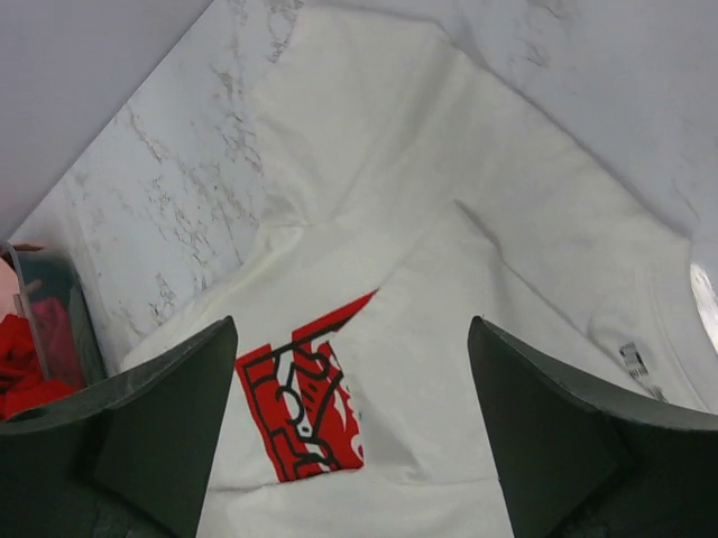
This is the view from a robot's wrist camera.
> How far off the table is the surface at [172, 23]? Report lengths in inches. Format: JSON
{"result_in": 0.8}
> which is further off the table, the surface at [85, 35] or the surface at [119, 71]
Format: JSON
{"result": "surface at [85, 35]"}
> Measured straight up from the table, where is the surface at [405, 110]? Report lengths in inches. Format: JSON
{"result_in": 0.0}
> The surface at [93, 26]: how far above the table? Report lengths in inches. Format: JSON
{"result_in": 3.2}
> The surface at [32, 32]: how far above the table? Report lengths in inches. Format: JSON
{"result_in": 4.9}
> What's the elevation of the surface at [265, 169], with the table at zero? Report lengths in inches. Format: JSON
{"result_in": 0.0}
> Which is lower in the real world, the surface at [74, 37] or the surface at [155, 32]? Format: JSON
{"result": "surface at [155, 32]"}
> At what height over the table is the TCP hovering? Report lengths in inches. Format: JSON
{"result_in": 8.3}
